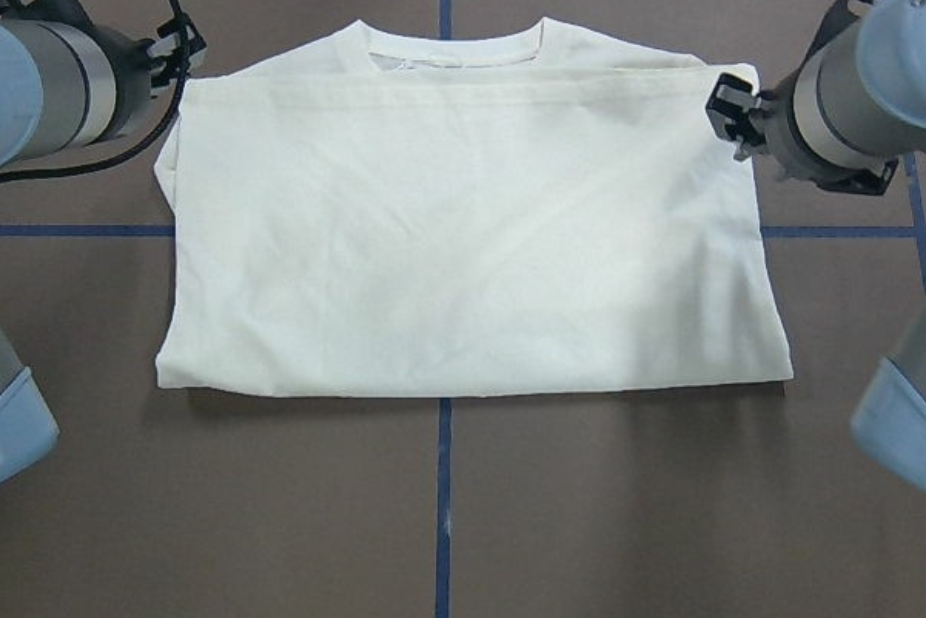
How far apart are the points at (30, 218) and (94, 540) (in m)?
0.283
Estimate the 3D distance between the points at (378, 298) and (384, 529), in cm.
18.4
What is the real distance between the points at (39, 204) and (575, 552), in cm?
52.7
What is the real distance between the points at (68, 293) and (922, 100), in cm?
66.0
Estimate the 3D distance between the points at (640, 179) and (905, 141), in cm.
34.6
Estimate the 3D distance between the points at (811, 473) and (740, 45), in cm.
40.1
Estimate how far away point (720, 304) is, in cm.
86.1
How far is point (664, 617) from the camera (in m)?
0.791
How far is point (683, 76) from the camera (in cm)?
93.9
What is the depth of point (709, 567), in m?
0.802
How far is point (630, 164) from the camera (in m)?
0.908
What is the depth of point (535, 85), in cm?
94.1
